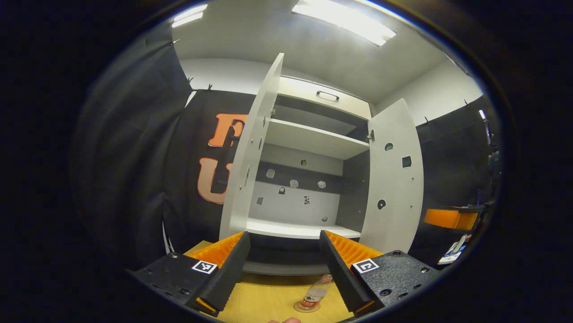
[request] How far is pixel (186,160) from where the picture was taken? Tell me briefly.
[reply] Depth: 79.0 cm.
[request] Looking at this photo, what's the depth of pixel (394,237)? Tell me briefly.
[reply] The depth is 31.6 cm.
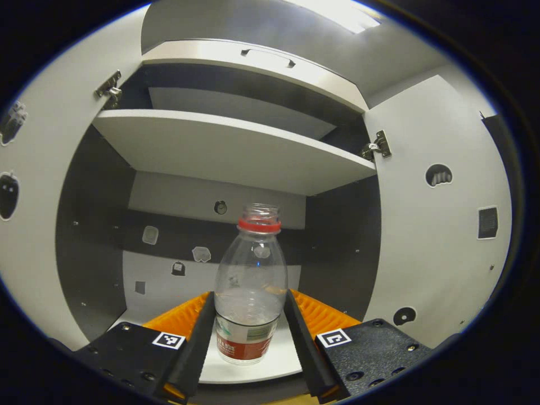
[request] How far is pixel (202,72) from where the picture was taken? Tell me briefly.
[reply] Depth: 23.4 cm.
[request] Looking at this photo, what's the depth of pixel (246,193)? Tell me briefly.
[reply] The depth is 45.8 cm.
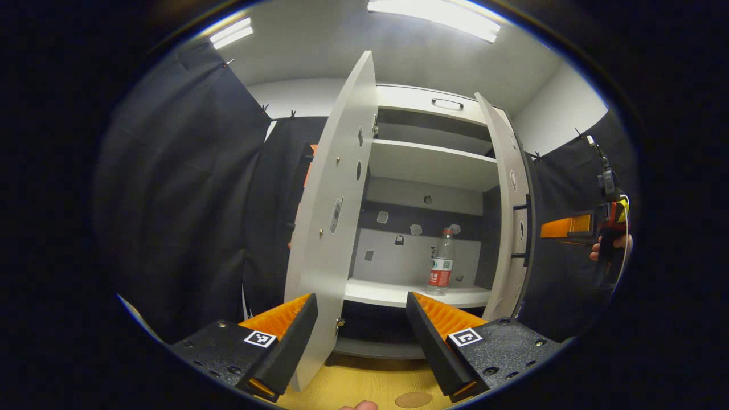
[request] How far is pixel (289,83) from where the picture was taken? Tell me briefly.
[reply] Depth: 141.1 cm.
[request] Looking at this photo, what's the depth of pixel (499,191)? Tell me briefly.
[reply] The depth is 52.4 cm.
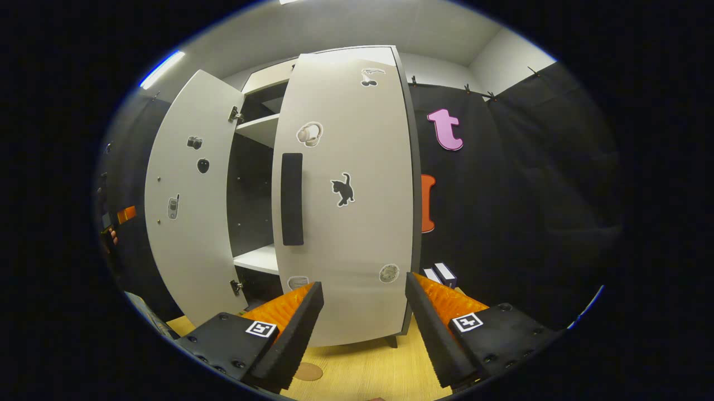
[request] How far is pixel (372,148) from where the picture was taken? Tell me briefly.
[reply] Depth: 30.8 cm.
[request] Looking at this photo, what's the depth of pixel (264,235)? Tell me briefly.
[reply] The depth is 64.7 cm.
